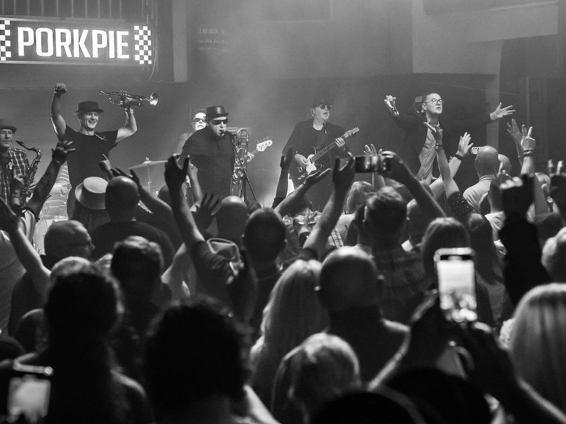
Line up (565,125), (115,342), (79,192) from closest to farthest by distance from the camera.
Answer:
(115,342), (79,192), (565,125)

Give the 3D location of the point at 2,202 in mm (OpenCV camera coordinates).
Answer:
(-1142, -37, 3700)

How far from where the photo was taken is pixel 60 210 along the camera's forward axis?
38.4 feet

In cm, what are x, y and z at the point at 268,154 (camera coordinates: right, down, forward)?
(-21, -87, 1365)

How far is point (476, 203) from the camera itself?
693cm

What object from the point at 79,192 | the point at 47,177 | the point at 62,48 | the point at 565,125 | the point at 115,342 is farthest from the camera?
the point at 62,48

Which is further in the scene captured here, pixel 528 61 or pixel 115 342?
pixel 528 61

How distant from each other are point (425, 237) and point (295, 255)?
1383mm

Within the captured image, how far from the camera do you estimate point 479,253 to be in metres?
4.09

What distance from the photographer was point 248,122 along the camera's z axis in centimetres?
1376

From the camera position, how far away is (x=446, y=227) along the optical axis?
3504 millimetres

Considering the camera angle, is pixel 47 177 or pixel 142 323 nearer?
pixel 142 323

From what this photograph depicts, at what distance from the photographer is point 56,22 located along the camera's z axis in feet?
41.5

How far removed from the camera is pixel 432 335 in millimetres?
1984

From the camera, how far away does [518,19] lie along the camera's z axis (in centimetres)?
1304

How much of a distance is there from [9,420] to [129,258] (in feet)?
4.03

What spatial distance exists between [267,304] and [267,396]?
736 mm

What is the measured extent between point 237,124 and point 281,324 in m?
11.0

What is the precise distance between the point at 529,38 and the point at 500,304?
10.2m

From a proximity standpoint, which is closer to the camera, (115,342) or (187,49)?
(115,342)

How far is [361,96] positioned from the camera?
1311cm

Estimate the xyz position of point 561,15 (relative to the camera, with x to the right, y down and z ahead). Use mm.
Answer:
(3297, -2328, 10767)

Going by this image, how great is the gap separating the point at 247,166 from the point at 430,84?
9.30 ft
